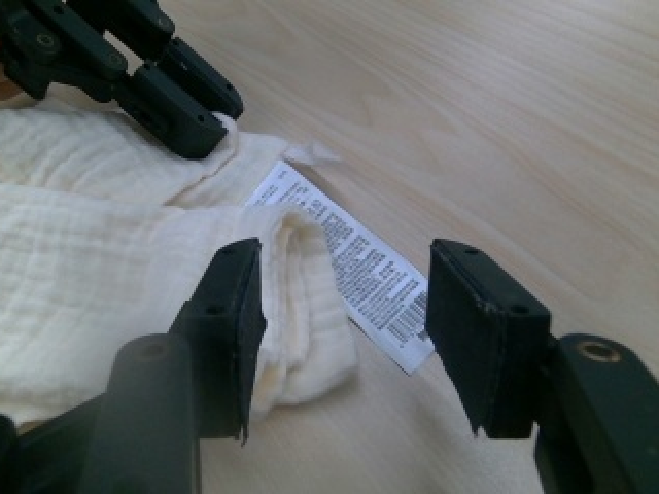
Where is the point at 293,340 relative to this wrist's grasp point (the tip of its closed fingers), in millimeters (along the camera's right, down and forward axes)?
(-14, 22, 23)

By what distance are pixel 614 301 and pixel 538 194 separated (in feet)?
0.154

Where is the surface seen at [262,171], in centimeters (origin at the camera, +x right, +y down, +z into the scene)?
(-2.8, -3.1, 18.6)

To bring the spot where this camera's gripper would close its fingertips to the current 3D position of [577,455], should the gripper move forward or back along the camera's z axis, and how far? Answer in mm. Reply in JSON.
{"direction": "back", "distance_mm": 51}

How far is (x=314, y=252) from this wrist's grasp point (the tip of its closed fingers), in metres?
0.048

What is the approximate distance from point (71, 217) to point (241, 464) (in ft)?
0.350

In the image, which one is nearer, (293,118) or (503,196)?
(503,196)

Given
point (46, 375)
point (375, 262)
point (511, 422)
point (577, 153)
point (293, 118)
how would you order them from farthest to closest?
point (293, 118), point (577, 153), point (375, 262), point (46, 375), point (511, 422)

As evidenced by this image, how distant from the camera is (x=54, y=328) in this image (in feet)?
0.456

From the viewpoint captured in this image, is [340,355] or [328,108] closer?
[340,355]

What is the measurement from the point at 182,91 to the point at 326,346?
0.377 ft

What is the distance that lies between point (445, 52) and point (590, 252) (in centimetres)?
12.7

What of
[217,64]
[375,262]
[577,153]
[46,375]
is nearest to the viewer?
[46,375]

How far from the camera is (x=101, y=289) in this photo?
5.96 inches

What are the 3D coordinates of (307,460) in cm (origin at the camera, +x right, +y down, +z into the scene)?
(-0.6, 6.0, 12.5)

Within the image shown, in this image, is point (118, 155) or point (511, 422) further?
point (118, 155)

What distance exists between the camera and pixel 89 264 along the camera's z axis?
0.155m

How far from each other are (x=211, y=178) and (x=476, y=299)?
0.136 metres

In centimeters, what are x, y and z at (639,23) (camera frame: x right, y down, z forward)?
(15.0, -10.9, 22.4)

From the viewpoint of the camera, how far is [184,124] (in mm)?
173

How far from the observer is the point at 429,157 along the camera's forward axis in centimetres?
18.7

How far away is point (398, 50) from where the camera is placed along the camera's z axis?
0.232m

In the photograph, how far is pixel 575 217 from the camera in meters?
0.163

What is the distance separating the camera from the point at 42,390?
0.411 feet

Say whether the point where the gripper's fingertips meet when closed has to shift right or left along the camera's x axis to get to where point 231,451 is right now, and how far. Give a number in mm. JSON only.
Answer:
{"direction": "left", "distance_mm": 31}

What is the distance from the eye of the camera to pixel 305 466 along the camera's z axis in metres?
0.124

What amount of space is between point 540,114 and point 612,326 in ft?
0.322
